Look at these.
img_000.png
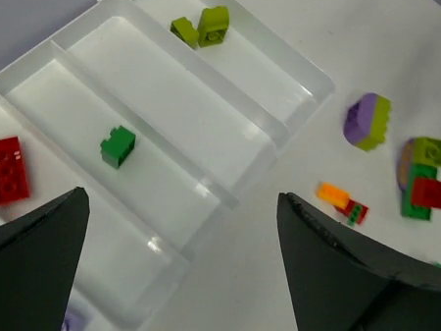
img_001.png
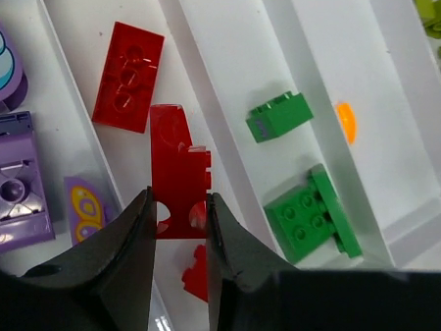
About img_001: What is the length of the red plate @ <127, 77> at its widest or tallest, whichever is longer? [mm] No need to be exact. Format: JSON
{"answer_mm": 64}
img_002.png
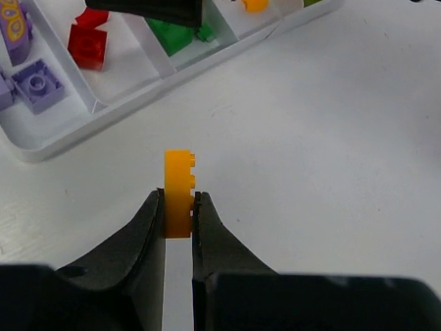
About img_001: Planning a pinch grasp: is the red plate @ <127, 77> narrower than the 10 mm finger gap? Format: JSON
{"answer": false}
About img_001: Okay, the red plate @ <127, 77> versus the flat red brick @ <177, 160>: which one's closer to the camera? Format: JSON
{"answer": "flat red brick"}
